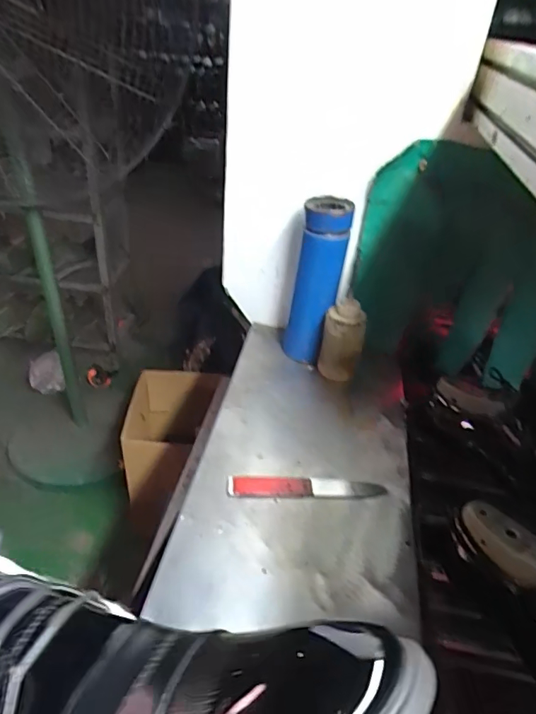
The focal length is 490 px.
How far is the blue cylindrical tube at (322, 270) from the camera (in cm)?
66.6
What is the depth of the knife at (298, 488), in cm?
51.8
